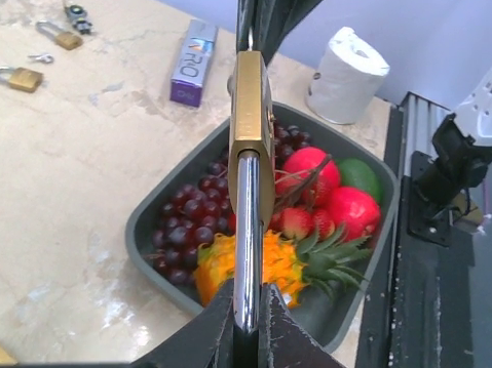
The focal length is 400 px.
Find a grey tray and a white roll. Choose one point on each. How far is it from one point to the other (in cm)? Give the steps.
Grey tray: pixel (326, 319), depth ≈ 45.4 cm
White roll: pixel (351, 73), depth ≈ 64.1 cm
Offset in the image plane ≈ 35.8 cm
Depth offset = 64.1 - 45.4 = 18.7 cm
Total distance = √(offset in the image plane² + depth offset²) = √(35.8² + 18.7²) = 40.4 cm
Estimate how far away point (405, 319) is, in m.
0.509
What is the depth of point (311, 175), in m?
0.441
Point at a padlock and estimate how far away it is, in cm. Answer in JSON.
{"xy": [23, 79], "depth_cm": 54.6}
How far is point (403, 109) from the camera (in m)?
0.844
